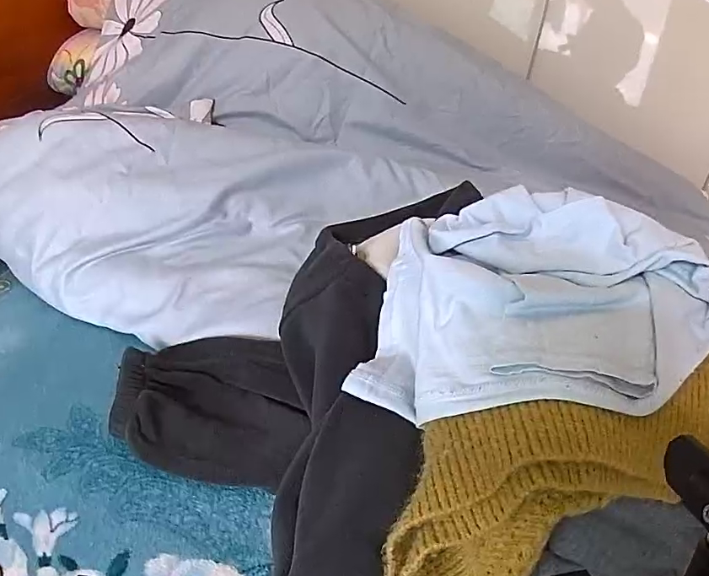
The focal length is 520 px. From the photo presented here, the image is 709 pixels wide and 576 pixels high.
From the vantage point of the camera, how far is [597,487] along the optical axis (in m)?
0.197

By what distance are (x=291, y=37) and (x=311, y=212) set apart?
37.3cm

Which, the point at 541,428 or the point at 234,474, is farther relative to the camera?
the point at 234,474

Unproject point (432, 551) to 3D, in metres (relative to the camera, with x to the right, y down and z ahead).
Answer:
(0.035, 0.111, 0.200)

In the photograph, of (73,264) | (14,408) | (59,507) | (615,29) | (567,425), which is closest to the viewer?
(567,425)

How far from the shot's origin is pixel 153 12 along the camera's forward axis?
0.774 metres

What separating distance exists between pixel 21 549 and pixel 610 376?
0.359m

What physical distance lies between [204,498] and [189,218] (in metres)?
0.257

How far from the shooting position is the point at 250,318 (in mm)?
400

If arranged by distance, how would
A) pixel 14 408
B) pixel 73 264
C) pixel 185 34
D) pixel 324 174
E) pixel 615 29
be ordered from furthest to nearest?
pixel 615 29, pixel 185 34, pixel 324 174, pixel 73 264, pixel 14 408

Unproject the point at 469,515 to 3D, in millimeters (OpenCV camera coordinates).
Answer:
(51, 96, 205)

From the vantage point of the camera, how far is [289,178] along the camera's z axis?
51.5 cm

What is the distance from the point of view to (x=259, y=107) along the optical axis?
72.6 cm

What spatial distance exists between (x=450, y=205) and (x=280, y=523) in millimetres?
307

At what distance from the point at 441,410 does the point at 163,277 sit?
27.2cm

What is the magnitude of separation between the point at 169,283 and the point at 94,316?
0.081 m

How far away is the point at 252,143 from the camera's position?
515mm

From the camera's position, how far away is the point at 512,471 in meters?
0.200

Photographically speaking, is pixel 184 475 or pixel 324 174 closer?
pixel 184 475

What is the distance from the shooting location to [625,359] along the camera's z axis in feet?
0.743

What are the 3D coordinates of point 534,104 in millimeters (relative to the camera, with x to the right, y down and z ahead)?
(298, -324, 807)

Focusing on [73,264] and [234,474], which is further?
[73,264]

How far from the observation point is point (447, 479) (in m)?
0.218
